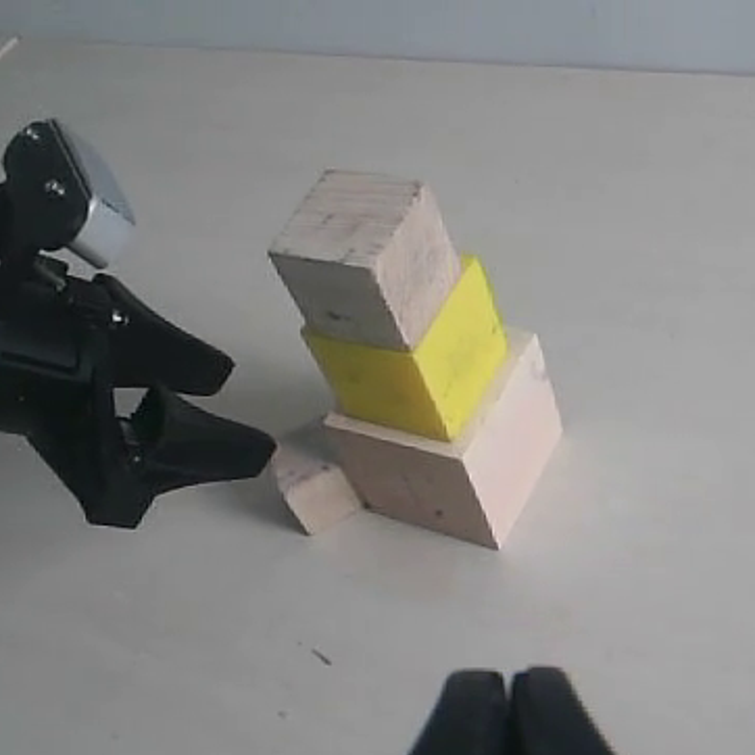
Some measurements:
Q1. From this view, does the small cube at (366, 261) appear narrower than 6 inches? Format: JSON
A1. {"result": true}

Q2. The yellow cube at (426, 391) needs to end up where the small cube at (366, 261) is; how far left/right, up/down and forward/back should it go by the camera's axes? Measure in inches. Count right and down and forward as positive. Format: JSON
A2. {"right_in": -0.7, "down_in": -1.8, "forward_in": -2.2}

